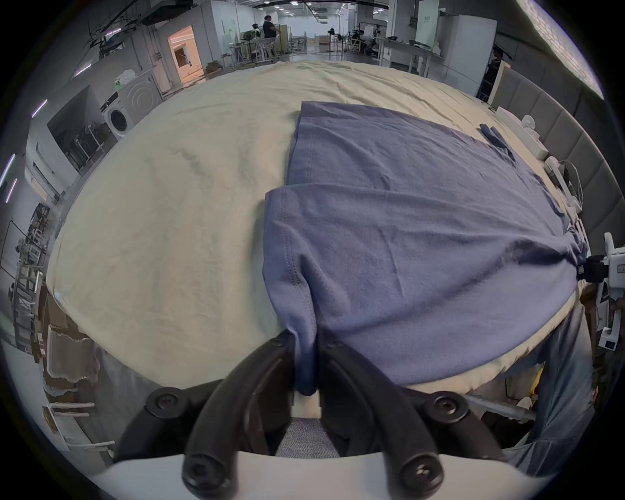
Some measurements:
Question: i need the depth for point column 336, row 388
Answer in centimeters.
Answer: ~6.5 cm.

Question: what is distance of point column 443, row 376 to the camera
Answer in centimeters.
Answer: ~10.2 cm.

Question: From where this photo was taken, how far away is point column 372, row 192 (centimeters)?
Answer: ~15.2 cm.

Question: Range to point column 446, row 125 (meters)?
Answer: ~0.247 m.

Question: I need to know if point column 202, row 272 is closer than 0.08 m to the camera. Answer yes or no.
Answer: No.

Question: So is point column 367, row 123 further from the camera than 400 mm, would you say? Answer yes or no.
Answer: No.

